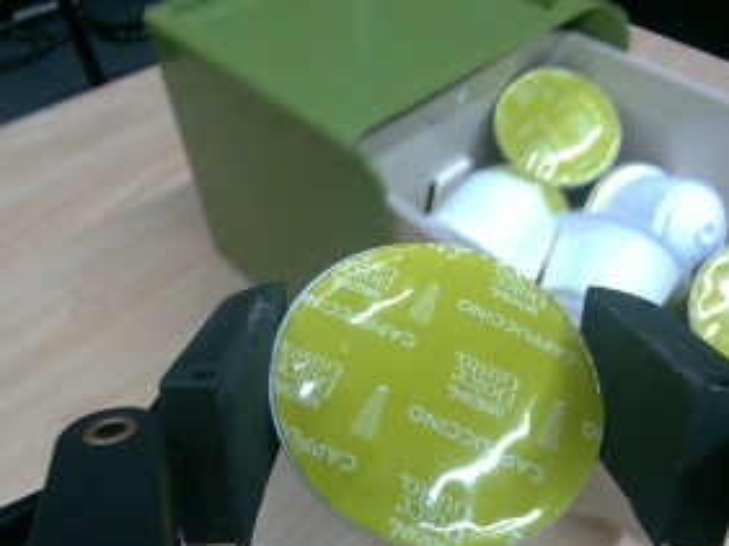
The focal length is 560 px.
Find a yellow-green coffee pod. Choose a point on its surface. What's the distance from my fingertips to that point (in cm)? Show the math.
Where the fingertips would meet: at (430, 348), depth: about 11.4 cm
Yellow-green coffee pod: at (438, 407), depth: about 8.1 cm
Forward = object depth - fingertip depth = 8.1 - 11.4 = -3.3 cm
Right of the fingertips: about -0.2 cm
Down from the fingertips: about 0.6 cm
Distance = sqrt(forward^2 + right^2 + down^2) = sqrt((-3.3)^2 + (-0.2)^2 + 0.6^2) = 3.4 cm
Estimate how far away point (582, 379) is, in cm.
8.7
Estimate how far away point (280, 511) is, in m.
0.225
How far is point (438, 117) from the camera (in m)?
0.207
